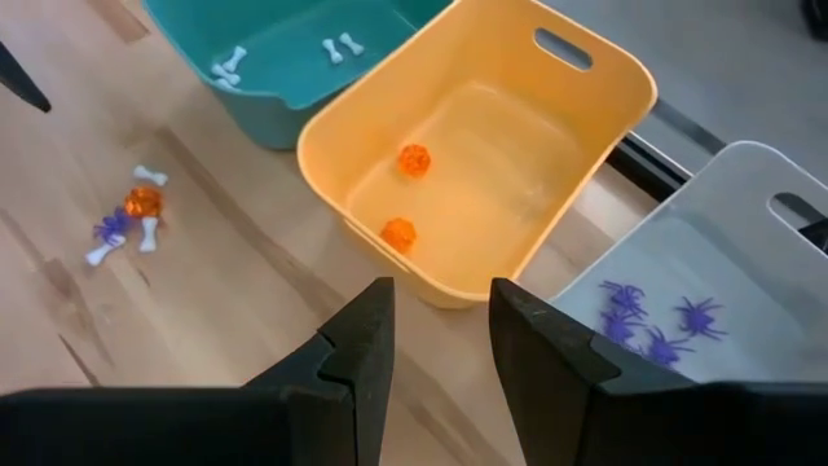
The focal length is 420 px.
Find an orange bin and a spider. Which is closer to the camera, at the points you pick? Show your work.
Orange bin: at (519, 118), depth ~ 33.4 cm
Spider: at (700, 321), depth ~ 27.3 cm
Compare the depths: 27.3 < 33.4
Closer: spider
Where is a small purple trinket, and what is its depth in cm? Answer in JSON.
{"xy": [117, 224], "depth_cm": 28.5}
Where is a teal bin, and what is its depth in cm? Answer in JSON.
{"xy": [291, 82], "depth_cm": 34.1}
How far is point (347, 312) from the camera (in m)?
0.083
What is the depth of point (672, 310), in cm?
27.6
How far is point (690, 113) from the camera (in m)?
1.462
